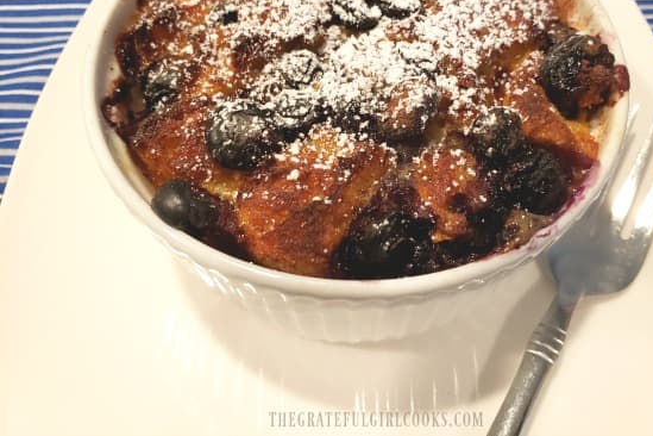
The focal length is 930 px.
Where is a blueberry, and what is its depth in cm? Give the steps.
Location: (384, 247)
Edges: (338, 261), (428, 234)
Span in the image = sqrt((428 - 338)^2 + (261 - 234)^2) = 94 px
Actual span ≈ 2.0 cm
Distance from the camera = focal length * actual span / span in the image = 930 * 2.0 / 94 = 19.8 cm
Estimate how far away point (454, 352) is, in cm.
23.4
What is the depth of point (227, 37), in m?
0.22
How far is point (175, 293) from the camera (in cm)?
24.2
